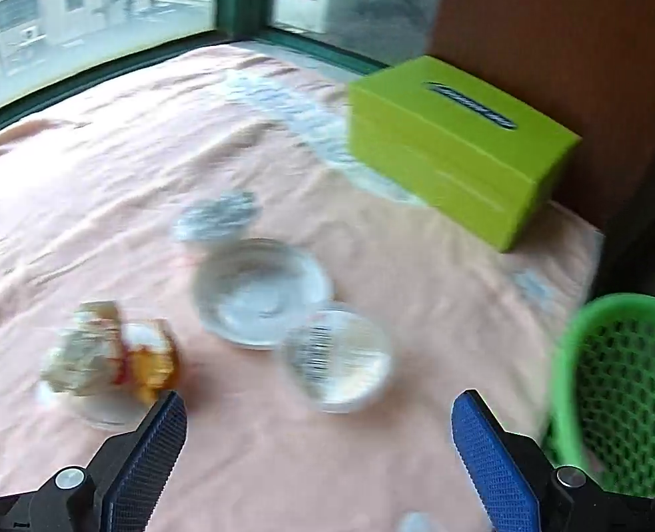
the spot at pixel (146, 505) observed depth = 7.6 cm
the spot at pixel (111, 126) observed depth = 44.9 cm
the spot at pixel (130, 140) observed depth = 42.9 cm
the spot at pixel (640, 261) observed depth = 66.4 cm
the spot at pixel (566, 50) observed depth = 33.8 cm
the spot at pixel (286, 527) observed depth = 18.9 cm
